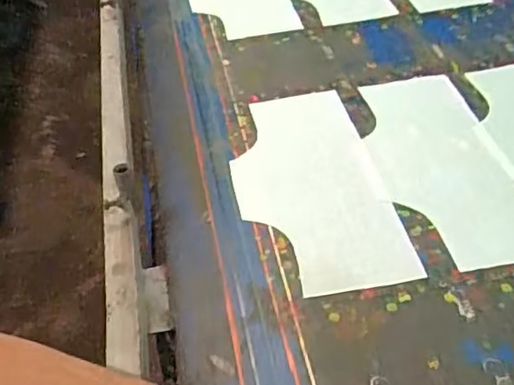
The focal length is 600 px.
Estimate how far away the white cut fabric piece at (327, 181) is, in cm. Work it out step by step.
Opposite edges: (262, 101), (355, 290)
Real size ~ 24.6 cm
Size in the image = sqrt((355 - 262)**2 + (290 - 101)**2) = 211 px
Distance from the camera = focal length * real size / size in the image = 600 * 24.6 / 211 = 70.0 cm
